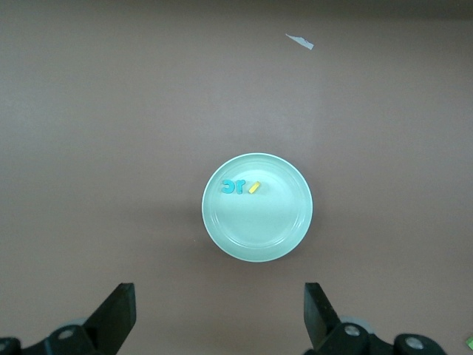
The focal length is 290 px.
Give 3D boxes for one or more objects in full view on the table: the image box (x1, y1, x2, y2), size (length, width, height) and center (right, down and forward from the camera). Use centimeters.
1. light green plate: [202, 153, 313, 262], [19.3, 19.2, 2.3], [3.7, 5.5, 52.6] cm

